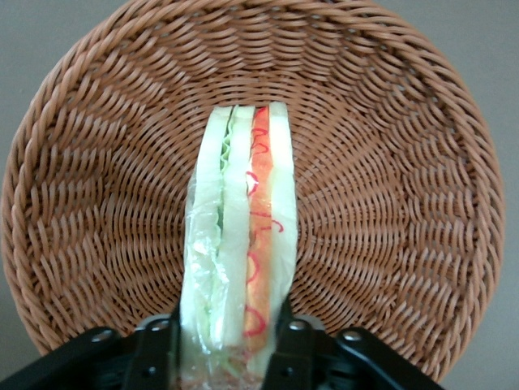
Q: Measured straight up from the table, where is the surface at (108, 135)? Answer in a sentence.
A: Its height is 2.3 centimetres.
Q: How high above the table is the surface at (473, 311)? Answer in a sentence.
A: It's 5.6 centimetres up.
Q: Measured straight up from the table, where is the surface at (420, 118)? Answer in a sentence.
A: It's 4.0 centimetres up.
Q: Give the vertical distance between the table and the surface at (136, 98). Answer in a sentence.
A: It's 2.4 centimetres up.
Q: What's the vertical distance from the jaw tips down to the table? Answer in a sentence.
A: I'd estimate 7.6 centimetres.
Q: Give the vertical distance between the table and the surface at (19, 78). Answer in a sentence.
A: Its height is 0.0 centimetres.
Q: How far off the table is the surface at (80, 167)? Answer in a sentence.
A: It's 2.9 centimetres up.
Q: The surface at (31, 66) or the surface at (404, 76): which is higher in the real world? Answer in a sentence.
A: It's the surface at (404, 76).
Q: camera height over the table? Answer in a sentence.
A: The camera is at 23.2 centimetres.
